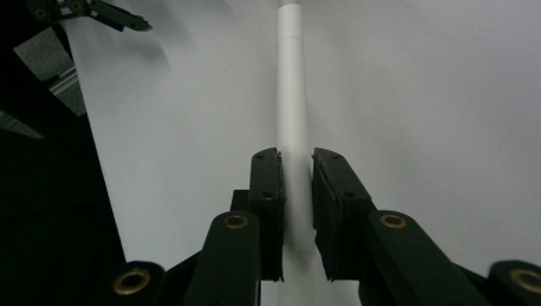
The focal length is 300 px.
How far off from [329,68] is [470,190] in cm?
10.7

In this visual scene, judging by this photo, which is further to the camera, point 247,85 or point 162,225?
point 247,85

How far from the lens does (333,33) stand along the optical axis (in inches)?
8.11

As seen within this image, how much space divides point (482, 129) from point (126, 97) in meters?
0.237

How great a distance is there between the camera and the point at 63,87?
50.10 inches

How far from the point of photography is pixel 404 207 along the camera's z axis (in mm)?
153

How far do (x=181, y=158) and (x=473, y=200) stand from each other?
0.167m

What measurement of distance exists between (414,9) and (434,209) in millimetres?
133

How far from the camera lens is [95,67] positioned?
257mm

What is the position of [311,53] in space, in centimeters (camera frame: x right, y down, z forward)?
(2.8, -6.8, 20.5)

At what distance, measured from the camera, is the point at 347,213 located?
7.0cm

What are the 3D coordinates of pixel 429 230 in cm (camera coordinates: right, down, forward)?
(7.7, 3.8, 14.6)

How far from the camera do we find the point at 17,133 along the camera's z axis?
0.290 meters

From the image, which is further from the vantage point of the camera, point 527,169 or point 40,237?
point 40,237

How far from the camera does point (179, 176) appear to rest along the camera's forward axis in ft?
0.634

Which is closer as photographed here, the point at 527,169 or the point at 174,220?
the point at 527,169

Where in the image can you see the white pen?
(292, 92)

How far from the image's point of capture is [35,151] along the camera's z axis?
272 mm
